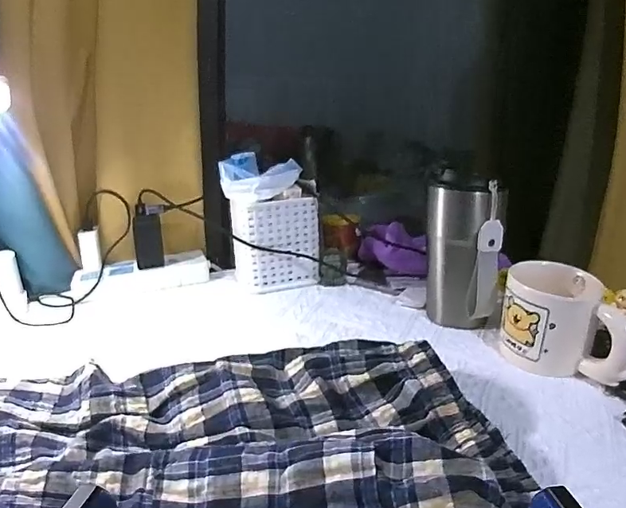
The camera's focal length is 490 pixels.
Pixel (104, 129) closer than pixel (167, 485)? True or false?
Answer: false
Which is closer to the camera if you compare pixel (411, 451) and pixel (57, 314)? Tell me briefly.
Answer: Of pixel (411, 451) and pixel (57, 314), the lower depth value goes to pixel (411, 451).
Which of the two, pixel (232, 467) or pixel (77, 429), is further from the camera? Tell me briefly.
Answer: Comparing how far pixel (232, 467) and pixel (77, 429) are from the camera, the farther is pixel (77, 429).
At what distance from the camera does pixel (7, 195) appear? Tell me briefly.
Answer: The depth of pixel (7, 195) is 53.7 cm.
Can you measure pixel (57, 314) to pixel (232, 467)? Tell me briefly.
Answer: The distance of pixel (57, 314) from pixel (232, 467) is about 42.5 cm.
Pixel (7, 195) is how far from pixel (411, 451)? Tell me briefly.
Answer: From pixel (411, 451) to pixel (7, 195) it is 56.2 cm.
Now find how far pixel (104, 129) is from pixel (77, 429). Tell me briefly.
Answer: The Euclidean distance from pixel (77, 429) to pixel (104, 129) measures 41.0 cm.
